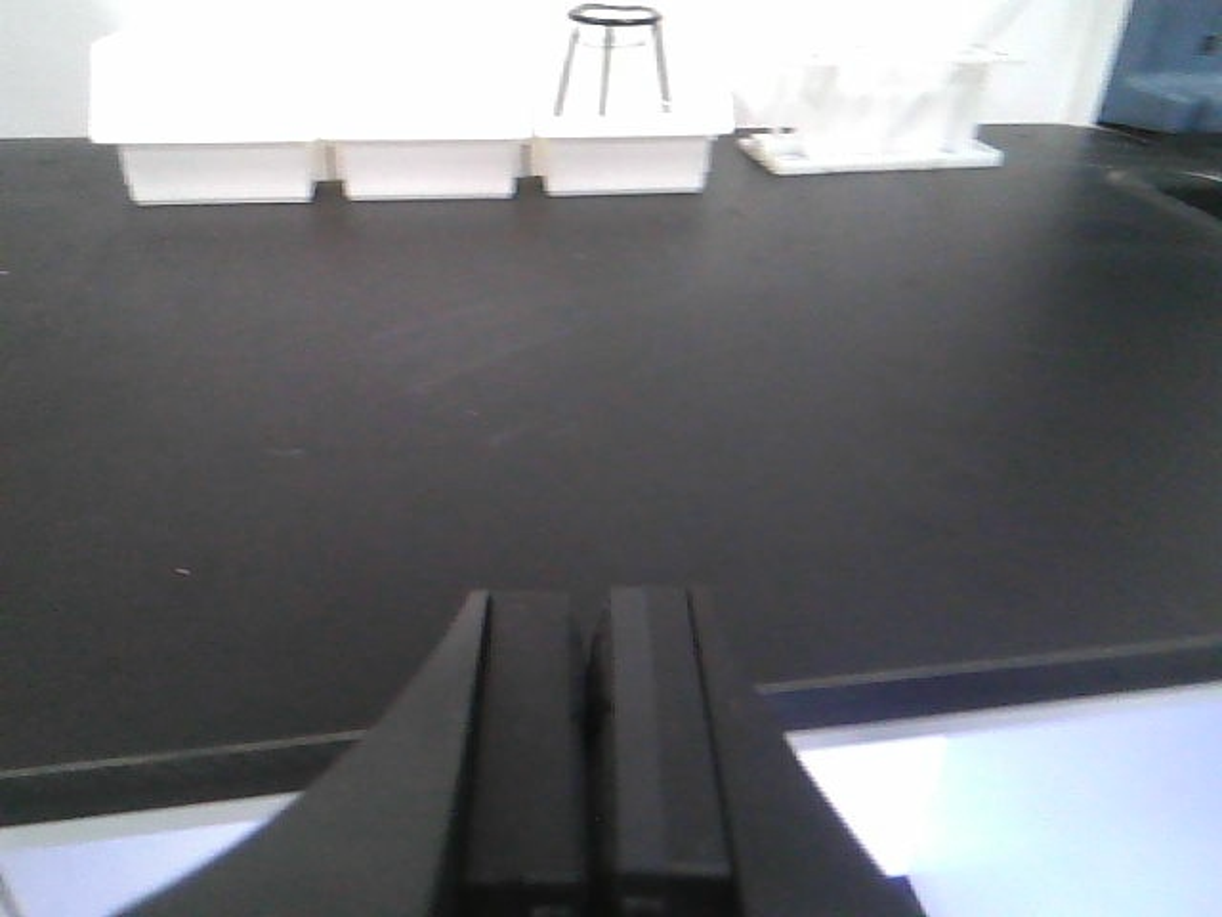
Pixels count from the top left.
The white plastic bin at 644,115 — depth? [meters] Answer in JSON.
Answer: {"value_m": 0.735}
